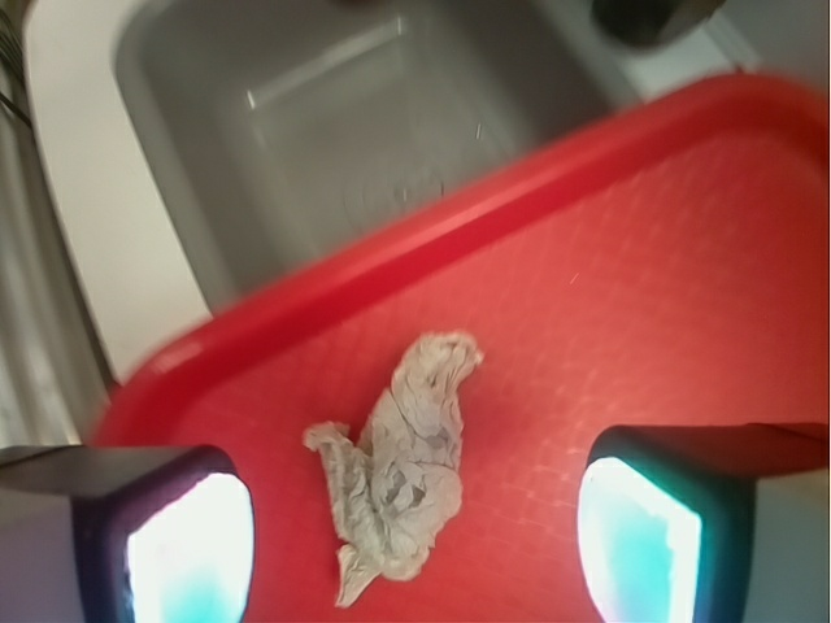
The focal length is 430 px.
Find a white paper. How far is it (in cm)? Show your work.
Position in the image: (399, 470)
Edge pixels: (320, 456), (460, 477)
Apparent size = √((460 - 320)² + (477 - 456)²) = 142 px
True size ≈ 3.7 cm
Distance from the camera = focal length × true size / apparent size = 430 × 3.7 / 142 = 11.2 cm
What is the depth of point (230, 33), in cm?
19.6
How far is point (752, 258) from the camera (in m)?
0.140
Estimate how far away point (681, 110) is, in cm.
14.0
